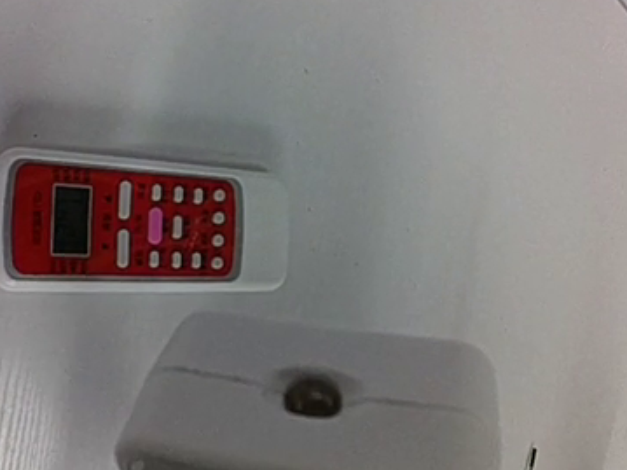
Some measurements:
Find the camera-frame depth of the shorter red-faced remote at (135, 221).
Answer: approximately 23.0cm
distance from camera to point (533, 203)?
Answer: approximately 43.0cm
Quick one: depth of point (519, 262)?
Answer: approximately 41.6cm
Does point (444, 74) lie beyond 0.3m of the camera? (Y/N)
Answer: Y
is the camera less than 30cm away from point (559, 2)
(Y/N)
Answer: N
